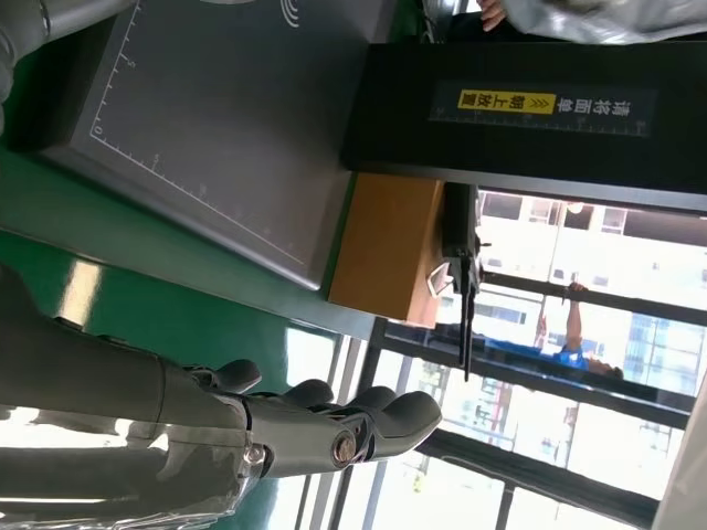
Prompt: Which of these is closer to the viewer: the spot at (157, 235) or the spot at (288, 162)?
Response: spot at (157, 235)

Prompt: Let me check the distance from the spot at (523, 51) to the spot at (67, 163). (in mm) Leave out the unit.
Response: 447

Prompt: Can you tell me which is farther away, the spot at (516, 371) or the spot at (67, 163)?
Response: spot at (516, 371)

